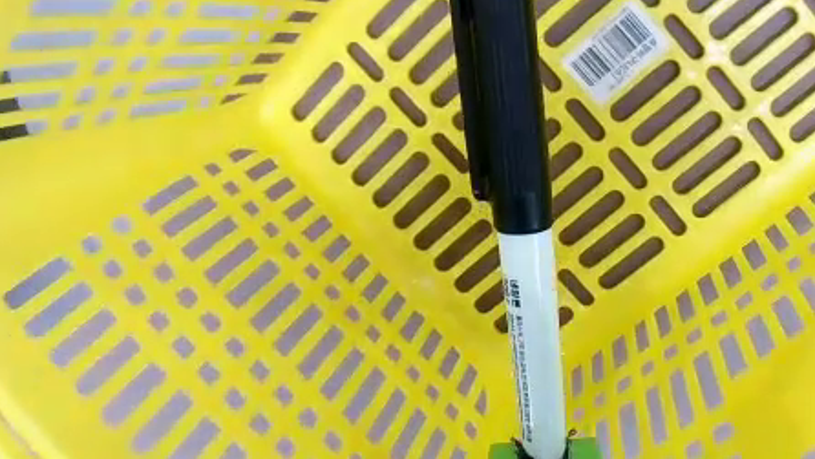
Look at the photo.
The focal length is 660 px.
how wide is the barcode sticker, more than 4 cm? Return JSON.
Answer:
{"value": false}
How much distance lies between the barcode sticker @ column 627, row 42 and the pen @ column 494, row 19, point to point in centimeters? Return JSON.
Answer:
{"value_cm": 16.4}
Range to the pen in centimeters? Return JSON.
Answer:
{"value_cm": 10.6}
